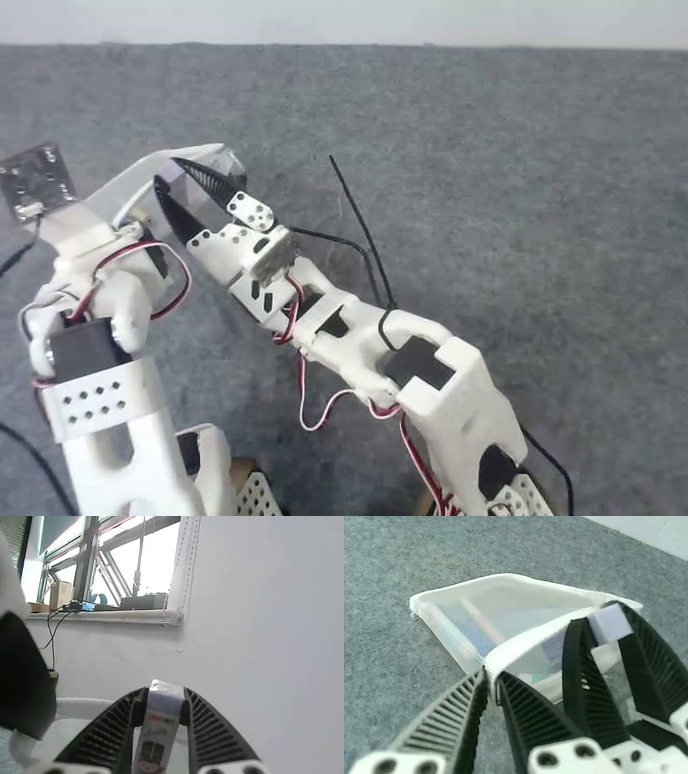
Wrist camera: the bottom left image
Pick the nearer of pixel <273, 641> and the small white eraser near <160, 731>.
That's the small white eraser near <160, 731>.

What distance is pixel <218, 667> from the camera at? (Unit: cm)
Maybe 45.1 cm.

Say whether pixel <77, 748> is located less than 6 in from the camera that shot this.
Yep.

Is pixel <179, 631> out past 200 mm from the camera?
Yep.

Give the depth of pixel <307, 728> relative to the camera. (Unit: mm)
About 341 mm.

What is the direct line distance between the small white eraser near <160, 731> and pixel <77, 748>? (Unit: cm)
It comes to 4.5 cm.

